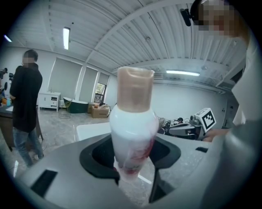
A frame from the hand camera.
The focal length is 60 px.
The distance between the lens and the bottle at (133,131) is 0.06 m.
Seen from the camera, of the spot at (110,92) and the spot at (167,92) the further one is the spot at (110,92).
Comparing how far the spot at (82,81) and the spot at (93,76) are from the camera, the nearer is the spot at (82,81).
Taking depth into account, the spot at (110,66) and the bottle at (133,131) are 4.39 m apart.
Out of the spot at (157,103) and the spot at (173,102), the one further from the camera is the spot at (157,103).
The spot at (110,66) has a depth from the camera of 3.52 m.
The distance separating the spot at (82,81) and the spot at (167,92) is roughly 4.98 m.
